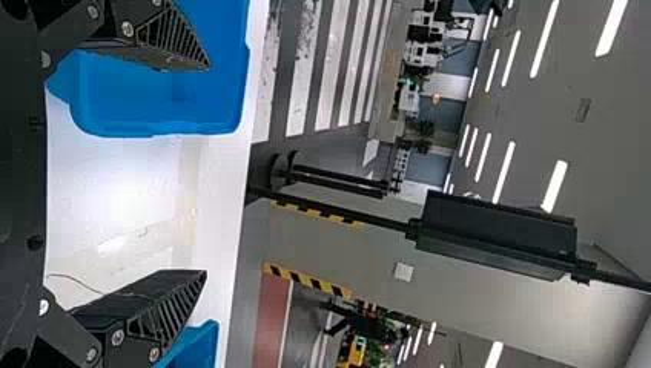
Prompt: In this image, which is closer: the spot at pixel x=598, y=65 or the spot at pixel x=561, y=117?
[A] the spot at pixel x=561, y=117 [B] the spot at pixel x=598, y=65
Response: B

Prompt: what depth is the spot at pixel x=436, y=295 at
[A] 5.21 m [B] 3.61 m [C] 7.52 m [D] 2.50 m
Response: D

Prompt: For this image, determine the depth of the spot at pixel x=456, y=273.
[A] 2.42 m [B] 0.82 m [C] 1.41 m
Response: A

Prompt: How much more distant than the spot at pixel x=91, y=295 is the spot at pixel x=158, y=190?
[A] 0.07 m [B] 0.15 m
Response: A

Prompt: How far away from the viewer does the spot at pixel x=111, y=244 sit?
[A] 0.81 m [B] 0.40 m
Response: B

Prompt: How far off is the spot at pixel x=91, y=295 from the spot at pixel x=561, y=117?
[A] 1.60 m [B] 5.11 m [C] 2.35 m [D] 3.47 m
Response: B

